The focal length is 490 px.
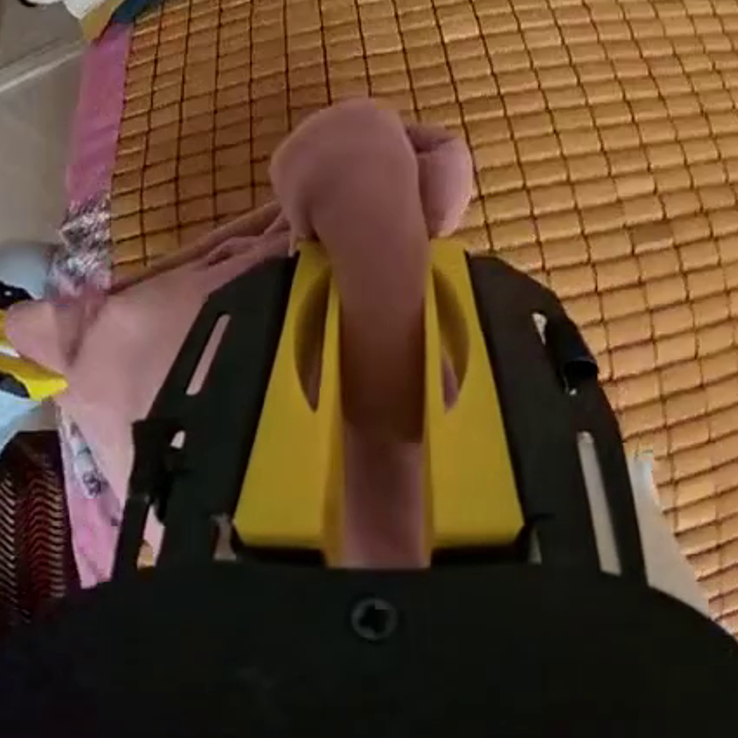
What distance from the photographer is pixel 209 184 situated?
41.8 cm

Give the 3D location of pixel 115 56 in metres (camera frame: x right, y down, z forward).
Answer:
(-0.310, -0.349, 0.447)

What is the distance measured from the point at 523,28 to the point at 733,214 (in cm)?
26.0

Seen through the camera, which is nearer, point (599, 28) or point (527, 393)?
point (527, 393)

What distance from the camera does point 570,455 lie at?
0.072 metres

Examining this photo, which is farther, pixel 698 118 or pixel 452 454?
pixel 698 118

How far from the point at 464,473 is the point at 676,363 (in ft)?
1.188

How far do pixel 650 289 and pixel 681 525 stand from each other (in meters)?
0.197

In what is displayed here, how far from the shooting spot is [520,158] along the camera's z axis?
1.200 feet

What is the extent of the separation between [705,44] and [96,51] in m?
0.698

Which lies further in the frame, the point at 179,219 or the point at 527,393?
the point at 179,219

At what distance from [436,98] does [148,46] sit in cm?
34.9

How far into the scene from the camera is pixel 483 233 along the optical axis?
14.70 inches

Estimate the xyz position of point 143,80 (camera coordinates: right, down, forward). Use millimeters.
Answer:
(-257, -303, 438)

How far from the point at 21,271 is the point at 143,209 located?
165 mm

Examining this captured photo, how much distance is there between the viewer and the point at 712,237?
1.107ft

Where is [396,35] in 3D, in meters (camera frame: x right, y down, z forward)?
(0.026, -0.312, 0.386)

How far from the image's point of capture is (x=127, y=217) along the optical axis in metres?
0.435

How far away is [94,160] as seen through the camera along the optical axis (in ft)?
1.468

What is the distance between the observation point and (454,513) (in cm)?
6.8

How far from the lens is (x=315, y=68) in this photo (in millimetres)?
401
